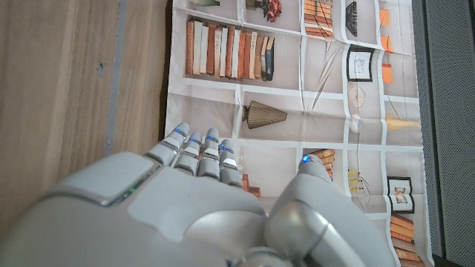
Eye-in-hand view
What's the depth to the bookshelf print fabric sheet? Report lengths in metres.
Around 0.532 meters.
